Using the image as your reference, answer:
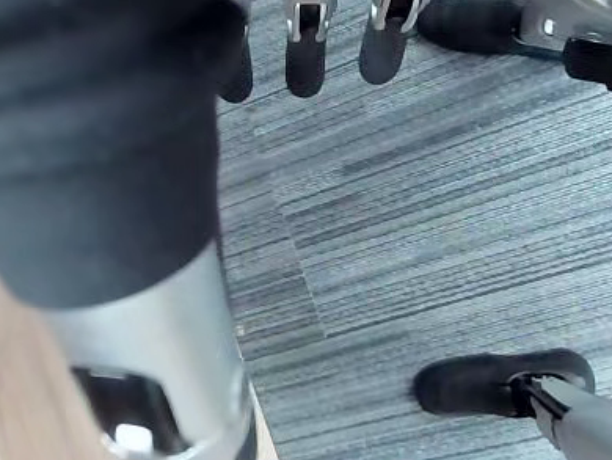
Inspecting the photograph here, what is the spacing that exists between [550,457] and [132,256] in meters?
0.69

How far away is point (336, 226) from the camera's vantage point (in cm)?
59.3

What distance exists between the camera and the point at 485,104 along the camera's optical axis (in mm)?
553

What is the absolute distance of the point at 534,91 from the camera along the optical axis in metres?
0.55

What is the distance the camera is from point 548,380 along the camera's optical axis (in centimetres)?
53.7

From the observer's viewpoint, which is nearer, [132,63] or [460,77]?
[132,63]

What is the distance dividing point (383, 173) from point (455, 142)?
87 millimetres

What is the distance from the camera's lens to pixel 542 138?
0.55 m

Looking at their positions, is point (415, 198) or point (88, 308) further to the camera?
point (415, 198)

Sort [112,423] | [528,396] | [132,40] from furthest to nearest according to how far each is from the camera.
[528,396], [112,423], [132,40]

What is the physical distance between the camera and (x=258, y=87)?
578 mm

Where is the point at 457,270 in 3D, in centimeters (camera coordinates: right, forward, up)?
(17.4, 58.5, -4.6)

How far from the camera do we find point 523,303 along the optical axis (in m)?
0.58

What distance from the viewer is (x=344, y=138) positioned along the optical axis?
1.890 feet

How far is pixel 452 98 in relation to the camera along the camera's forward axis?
0.56m

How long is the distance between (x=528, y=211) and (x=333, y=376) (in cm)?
30.2

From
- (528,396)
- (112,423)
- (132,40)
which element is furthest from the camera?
(528,396)

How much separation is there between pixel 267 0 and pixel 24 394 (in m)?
0.58

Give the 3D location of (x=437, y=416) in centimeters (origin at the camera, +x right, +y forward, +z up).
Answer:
(15.5, 61.6, -22.5)

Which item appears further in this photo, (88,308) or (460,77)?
(460,77)

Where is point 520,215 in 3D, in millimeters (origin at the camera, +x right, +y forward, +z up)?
(238, 568, 18)

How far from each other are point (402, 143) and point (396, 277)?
0.524 feet

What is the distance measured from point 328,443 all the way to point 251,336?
0.546 ft
